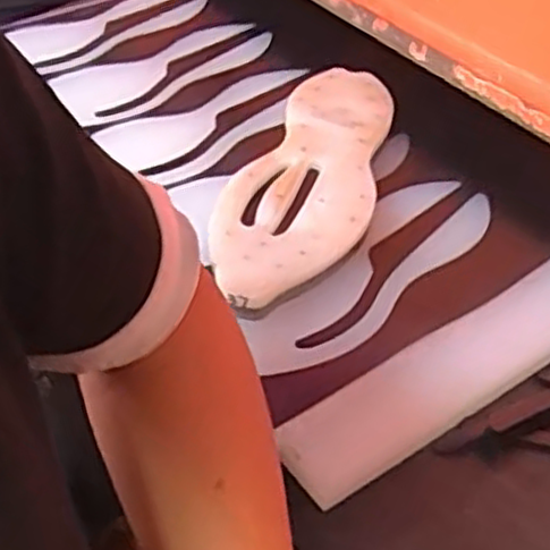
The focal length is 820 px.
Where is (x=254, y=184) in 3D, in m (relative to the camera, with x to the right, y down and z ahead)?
(-0.014, -0.065, 0.584)

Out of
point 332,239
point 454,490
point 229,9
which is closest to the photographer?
point 454,490

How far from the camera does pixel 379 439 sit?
470 millimetres

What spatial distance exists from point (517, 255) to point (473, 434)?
0.14 metres

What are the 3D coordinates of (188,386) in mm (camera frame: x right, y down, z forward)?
(-37, 48, 356)

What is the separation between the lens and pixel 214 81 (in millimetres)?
729

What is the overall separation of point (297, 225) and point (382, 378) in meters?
0.12

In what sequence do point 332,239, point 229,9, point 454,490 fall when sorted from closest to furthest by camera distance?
1. point 454,490
2. point 332,239
3. point 229,9

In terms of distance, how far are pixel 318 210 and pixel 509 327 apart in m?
0.15

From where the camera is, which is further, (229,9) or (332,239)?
(229,9)

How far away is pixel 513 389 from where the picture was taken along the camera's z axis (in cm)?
50.7

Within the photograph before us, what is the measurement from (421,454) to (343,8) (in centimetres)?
43.2

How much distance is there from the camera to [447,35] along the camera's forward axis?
25.40 inches

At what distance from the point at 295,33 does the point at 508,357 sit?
426 mm

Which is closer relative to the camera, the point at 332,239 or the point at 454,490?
the point at 454,490

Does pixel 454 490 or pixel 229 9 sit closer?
pixel 454 490

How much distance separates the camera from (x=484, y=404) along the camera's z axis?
1.638 ft

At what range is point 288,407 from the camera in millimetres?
458

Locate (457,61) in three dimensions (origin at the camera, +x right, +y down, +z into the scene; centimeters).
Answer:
(14.3, -16.7, 63.6)

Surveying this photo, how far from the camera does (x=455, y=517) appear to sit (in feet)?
1.47

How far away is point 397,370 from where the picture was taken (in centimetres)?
48.9

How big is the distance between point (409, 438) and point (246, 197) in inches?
7.89

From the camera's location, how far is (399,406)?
479mm
